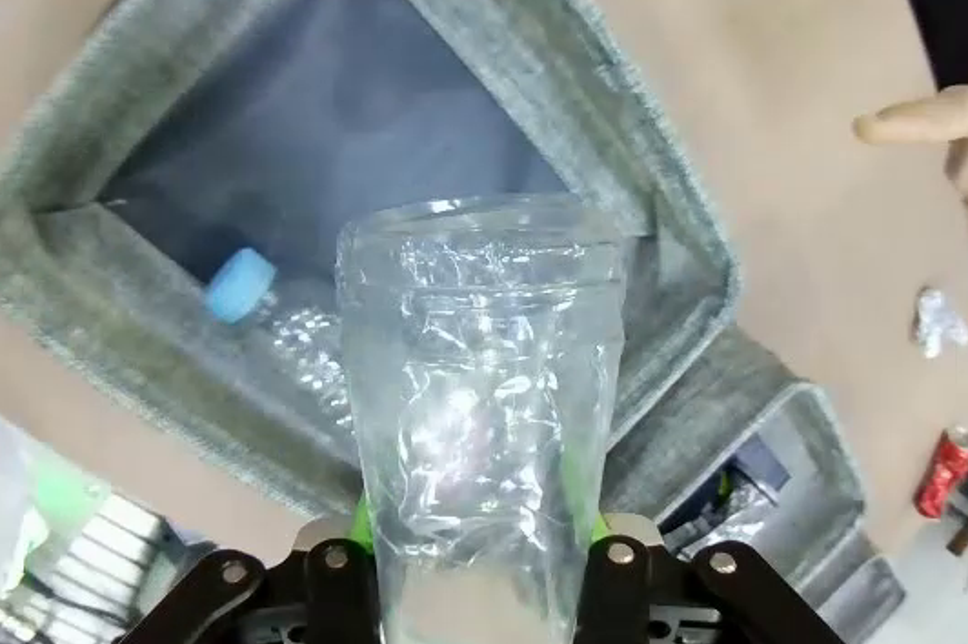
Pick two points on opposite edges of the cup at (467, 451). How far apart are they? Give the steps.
Actual size ≈ 4.2 cm
Endpoints: (358, 456), (604, 445)
Size in pixels = √((604 - 358)² + (456 - 445)²) = 246 px
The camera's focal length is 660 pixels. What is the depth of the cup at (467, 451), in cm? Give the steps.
Distance = focal length × actual size / size in pixels = 660 × 4.2 / 246 = 11.3 cm
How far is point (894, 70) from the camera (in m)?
0.39
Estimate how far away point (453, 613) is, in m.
0.11
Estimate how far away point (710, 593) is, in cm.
9.7
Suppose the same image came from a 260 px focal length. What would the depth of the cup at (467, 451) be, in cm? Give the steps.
Distance = focal length × actual size / size in pixels = 260 × 4.2 / 246 = 4.4 cm
